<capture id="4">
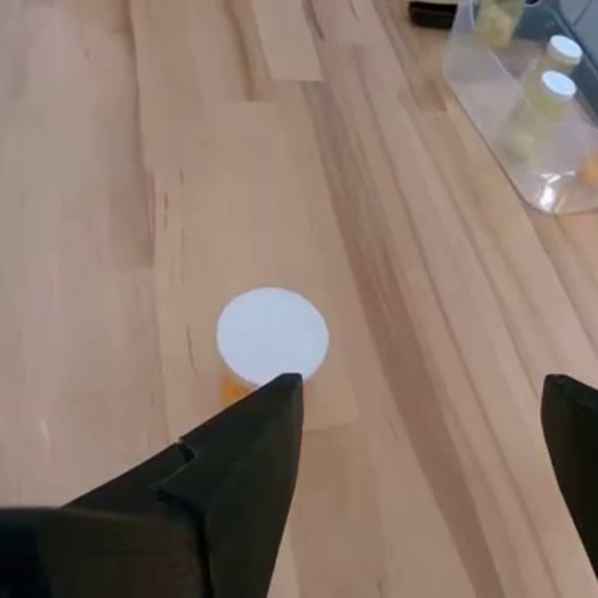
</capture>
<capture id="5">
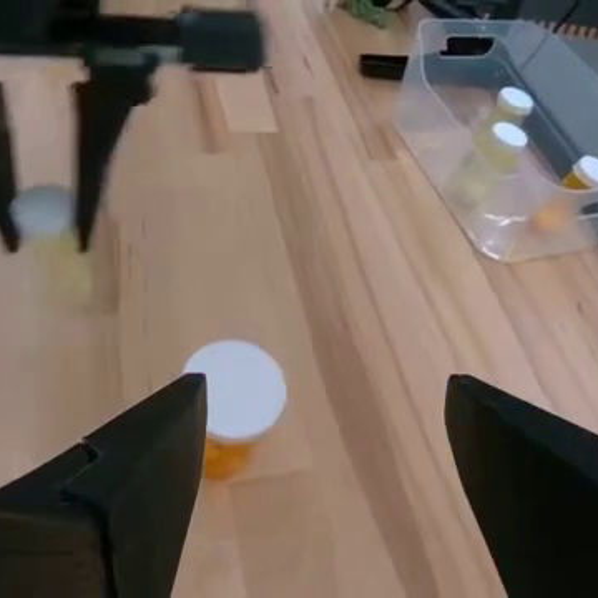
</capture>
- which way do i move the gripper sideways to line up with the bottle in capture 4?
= right
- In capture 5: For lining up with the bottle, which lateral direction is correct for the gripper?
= left
